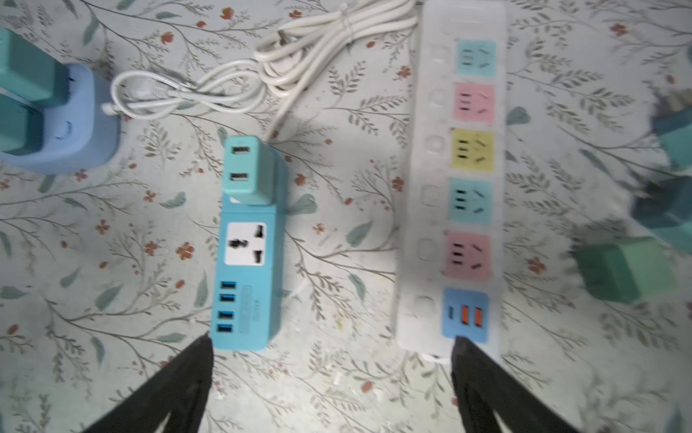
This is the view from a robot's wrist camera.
Prompt: Treating the image as a 2D array with row 0 at the bottom, is the blue power strip at (x=245, y=270) in a higher-numbered row than the white power strip at (x=453, y=188)?
Response: no

Prompt: If a loop walks image rows from top to bottom, which of the blue power strip at (x=245, y=270) or the teal plug at (x=247, y=170) does it hit last?
Response: the blue power strip

